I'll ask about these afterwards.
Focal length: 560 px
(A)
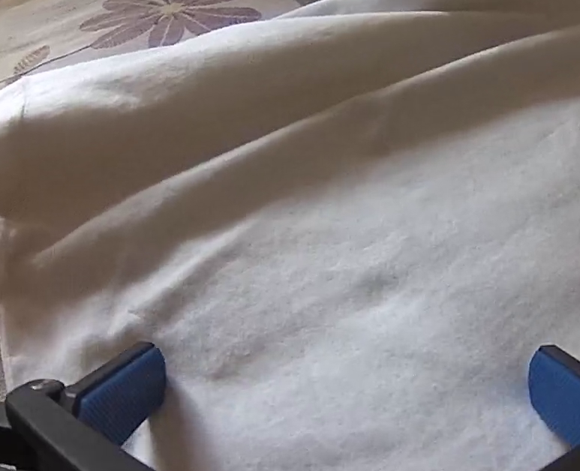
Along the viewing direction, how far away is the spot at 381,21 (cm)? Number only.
22.9
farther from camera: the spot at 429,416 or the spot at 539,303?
spot at 539,303
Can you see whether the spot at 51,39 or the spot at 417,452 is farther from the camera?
spot at 51,39
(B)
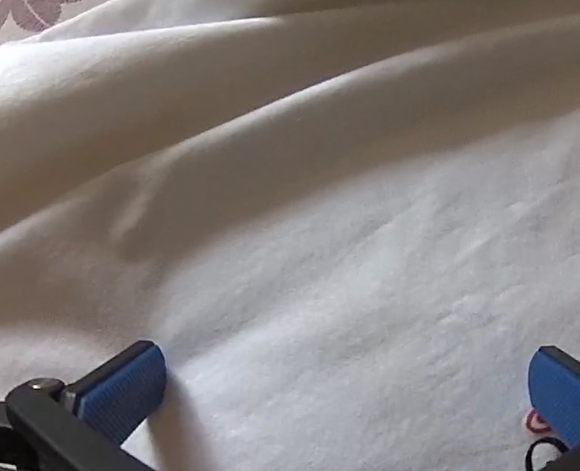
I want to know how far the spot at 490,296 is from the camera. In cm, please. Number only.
15.9
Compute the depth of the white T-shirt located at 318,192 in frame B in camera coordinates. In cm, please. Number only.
17.4
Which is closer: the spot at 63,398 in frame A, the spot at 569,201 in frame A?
spot at 63,398 in frame A
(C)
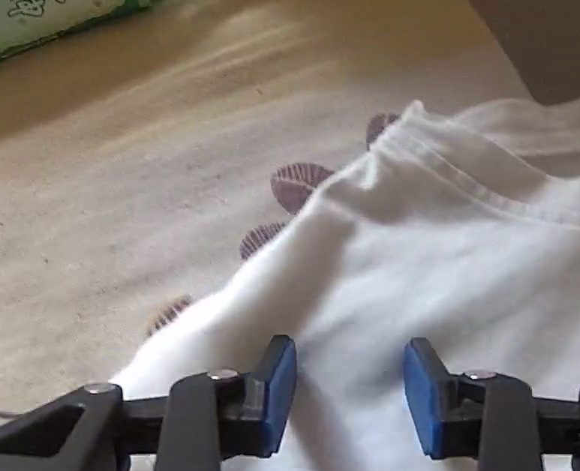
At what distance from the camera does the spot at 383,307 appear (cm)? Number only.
17.7
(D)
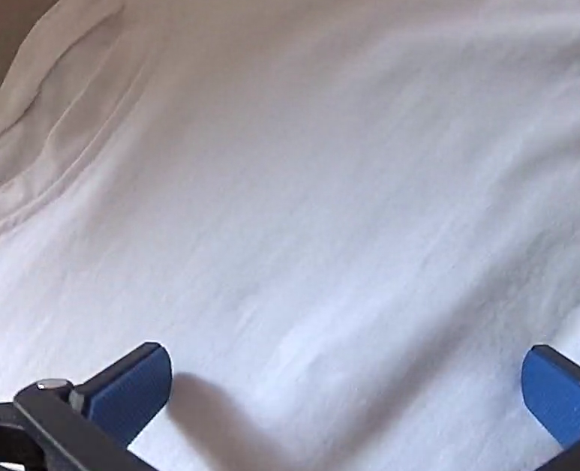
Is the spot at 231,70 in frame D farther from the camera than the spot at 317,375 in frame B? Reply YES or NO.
YES
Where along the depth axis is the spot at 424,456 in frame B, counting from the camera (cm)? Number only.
13.8
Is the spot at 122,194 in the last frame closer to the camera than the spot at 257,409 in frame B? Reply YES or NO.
NO
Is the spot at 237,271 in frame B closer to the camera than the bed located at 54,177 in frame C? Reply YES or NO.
YES
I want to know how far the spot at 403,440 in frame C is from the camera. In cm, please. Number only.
15.5
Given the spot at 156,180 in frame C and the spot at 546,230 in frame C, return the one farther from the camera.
spot at 156,180 in frame C
